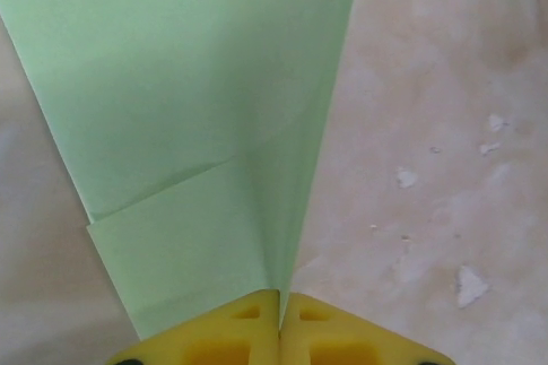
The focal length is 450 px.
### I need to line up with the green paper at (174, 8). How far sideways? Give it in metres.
left 0.025 metres

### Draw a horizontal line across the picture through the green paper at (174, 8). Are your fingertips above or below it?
below

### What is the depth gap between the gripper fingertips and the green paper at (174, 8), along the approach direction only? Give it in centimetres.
4.0 centimetres

